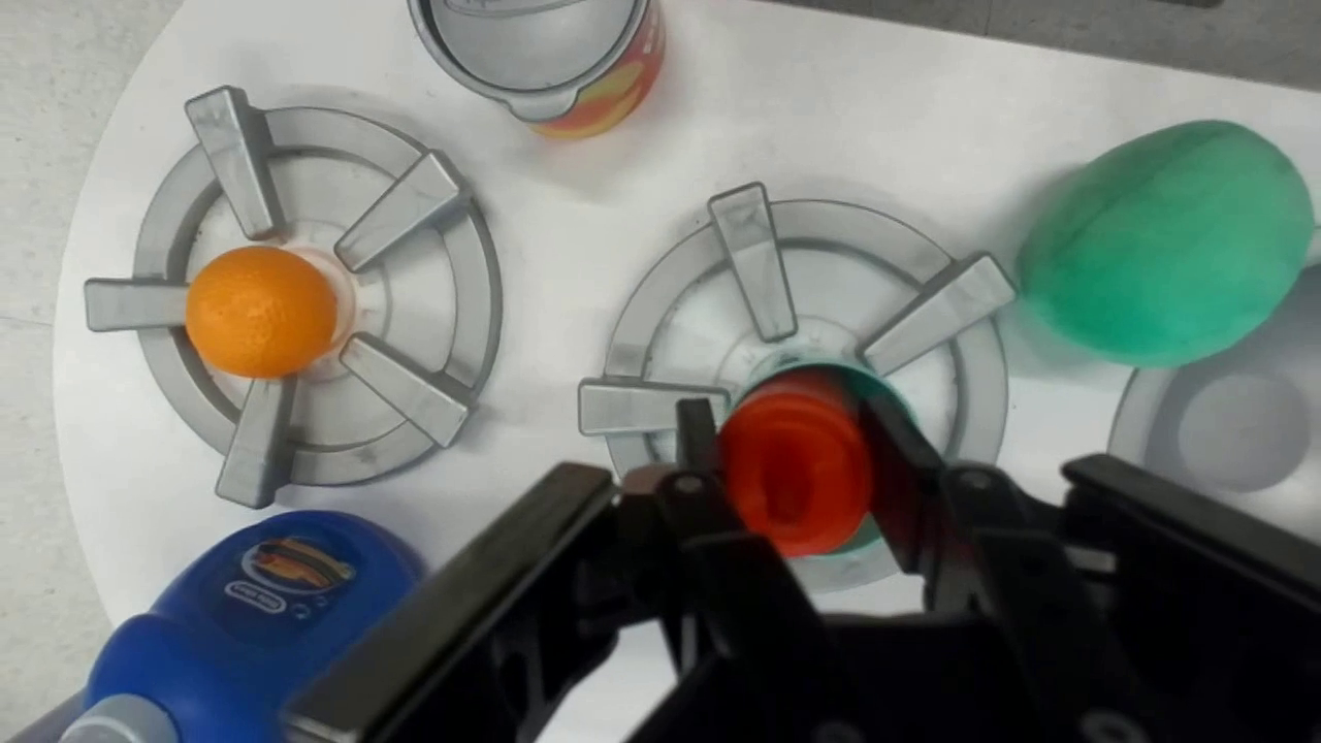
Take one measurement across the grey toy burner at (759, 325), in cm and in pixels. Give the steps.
Physical size: about 11.9 cm
Edges: (616, 330), (990, 318)
Size in pixels = sqrt((990 - 616)^2 + (330 - 318)^2) = 374 px
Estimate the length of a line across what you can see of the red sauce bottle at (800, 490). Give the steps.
Physical size: about 3.7 cm
Edges: (785, 388), (811, 554)
Size in pixels = sqrt((811 - 785)^2 + (554 - 388)^2) = 168 px
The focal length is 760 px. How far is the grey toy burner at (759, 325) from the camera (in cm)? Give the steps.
Depth = focal length * physical size / size in pixels = 760 * 11.9 / 374 = 24.2 cm
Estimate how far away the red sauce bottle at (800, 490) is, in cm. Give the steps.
Depth = focal length * physical size / size in pixels = 760 * 3.7 / 168 = 16.7 cm
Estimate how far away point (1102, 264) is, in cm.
20.3
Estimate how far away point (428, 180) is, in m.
0.24
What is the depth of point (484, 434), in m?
0.28
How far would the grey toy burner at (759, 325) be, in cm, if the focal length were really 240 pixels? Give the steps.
Depth = focal length * physical size / size in pixels = 240 * 11.9 / 374 = 7.6 cm
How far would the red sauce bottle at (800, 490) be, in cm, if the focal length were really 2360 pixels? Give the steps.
Depth = focal length * physical size / size in pixels = 2360 * 3.7 / 168 = 52.0 cm
